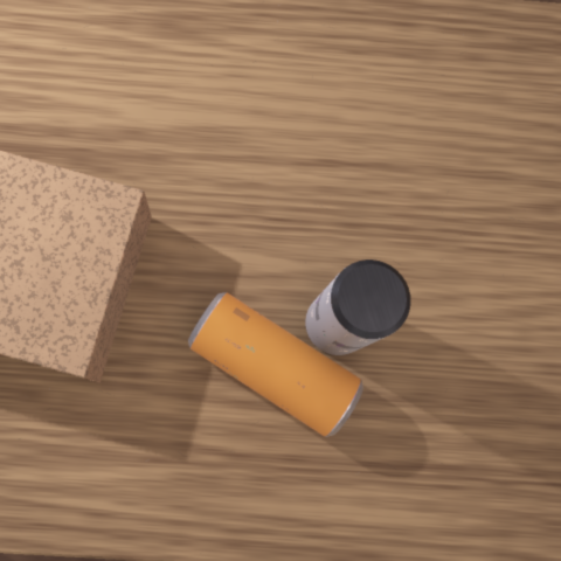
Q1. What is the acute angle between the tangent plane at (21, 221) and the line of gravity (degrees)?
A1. 90

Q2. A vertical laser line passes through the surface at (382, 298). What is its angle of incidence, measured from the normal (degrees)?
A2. 0

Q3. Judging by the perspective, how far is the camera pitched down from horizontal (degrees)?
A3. 78

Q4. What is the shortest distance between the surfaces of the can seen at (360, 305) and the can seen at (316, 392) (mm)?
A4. 6

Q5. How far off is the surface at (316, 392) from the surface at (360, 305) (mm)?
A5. 99

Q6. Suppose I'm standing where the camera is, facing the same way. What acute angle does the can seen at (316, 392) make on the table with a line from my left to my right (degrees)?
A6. 32

